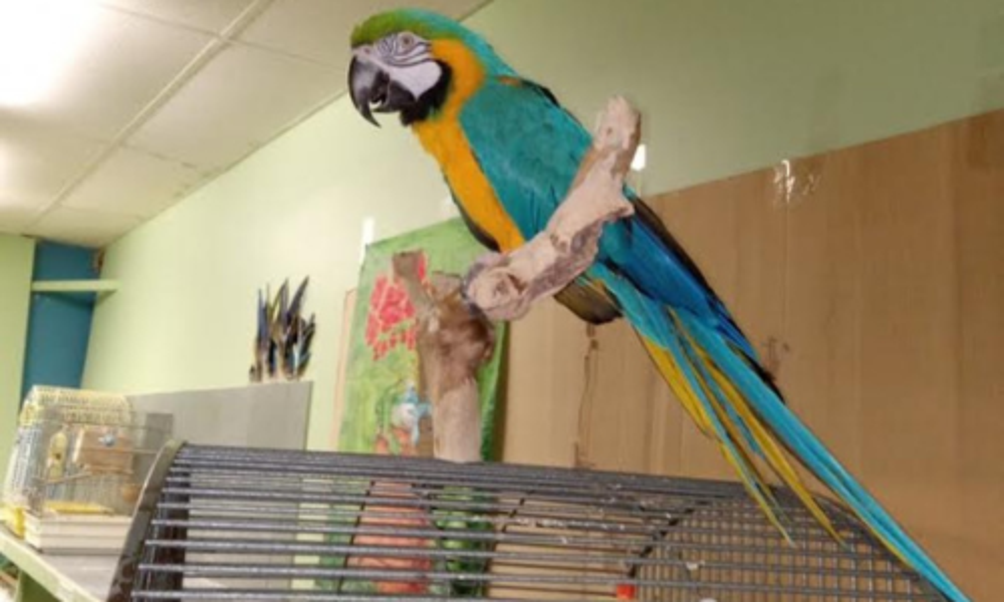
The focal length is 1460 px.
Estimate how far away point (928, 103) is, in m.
1.621
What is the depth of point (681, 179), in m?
1.893
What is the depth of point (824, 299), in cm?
167.7
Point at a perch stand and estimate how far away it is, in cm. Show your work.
Location: (511, 283)
Edges: (434, 452), (635, 111)
Span in pixels = sqrt((635 - 434)**2 + (452 - 111)**2) = 396 px
Real span ~ 40.0 cm
Distance = focal length * real span / span in pixels = 1460 * 40.0 / 396 = 147.5 cm
